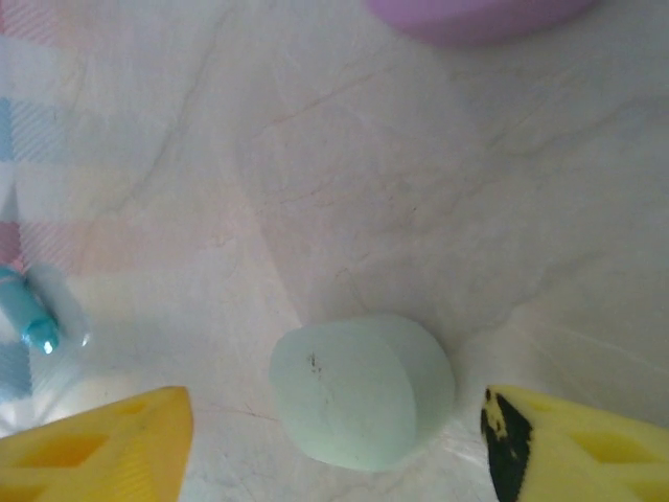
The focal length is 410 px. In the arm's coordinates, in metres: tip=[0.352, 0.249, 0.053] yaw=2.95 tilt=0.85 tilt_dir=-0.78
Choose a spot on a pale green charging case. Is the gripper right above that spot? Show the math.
Pale green charging case: at (361, 389)
Going straight down, the gripper lands at: (368, 393)
Gap right in the picture ≈ -0.003 m
Gap up in the picture ≈ -0.001 m
Picture right, in the arm's axes = (cos(yaw), sin(yaw)) = (cos(2.95), sin(2.95)) = (-0.982, 0.190)
Picture up, in the arm's axes = (-sin(yaw), cos(yaw)) = (-0.190, -0.982)
Move = gap right × picture right + gap up × picture up = -0.003 × (-0.982, 0.190) + (-0.001) × (-0.190, -0.982) = (0.003, 0.000) m
Target = tip + move = (0.352, 0.249) + (0.003, 0.000) = (0.355, 0.249) m
Distance to move = √(0.003² + 0.000²) = 0.003 m
Lined up (within 0.02 m)? 0.003 < 0.02, so yes
